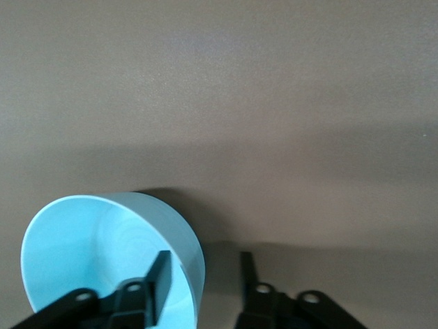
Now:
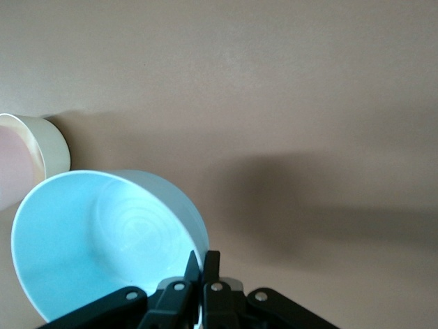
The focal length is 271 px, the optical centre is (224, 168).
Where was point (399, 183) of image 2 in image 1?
[14, 197]
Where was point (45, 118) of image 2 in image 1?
out of view
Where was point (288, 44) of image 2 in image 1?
out of view
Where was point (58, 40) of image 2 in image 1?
out of view
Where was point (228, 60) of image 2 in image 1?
out of view
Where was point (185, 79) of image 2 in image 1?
out of view
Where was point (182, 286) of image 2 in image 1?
on the gripper
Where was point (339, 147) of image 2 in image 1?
out of view
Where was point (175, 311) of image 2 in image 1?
on the gripper
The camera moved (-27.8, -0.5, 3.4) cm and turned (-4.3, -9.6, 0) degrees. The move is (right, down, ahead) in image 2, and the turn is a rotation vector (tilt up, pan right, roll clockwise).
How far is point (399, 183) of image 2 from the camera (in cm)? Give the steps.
Same point in image 1: (14, 197)
Lens distortion: small
Corrected for the turn = (14, 197) rotated by (4.3, 9.6, 0) degrees = (80, 175)
Disparity in x = 80 - 399 = -319 px
Pixels from centre = 80 - 224 = -144 px
Depth = (focal length · move right - pixels from centre · move ahead) / disparity = (271 · (-27.8) - (-144) · 3.4) / (-319) = (-7533.8 - (-489.6)) / (-319) = -7044.2 / (-319) = 22.1 cm
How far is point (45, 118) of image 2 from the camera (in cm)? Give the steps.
Same point in image 1: out of view, so can't triangulate
Depth by eye ≈ 38.6 cm
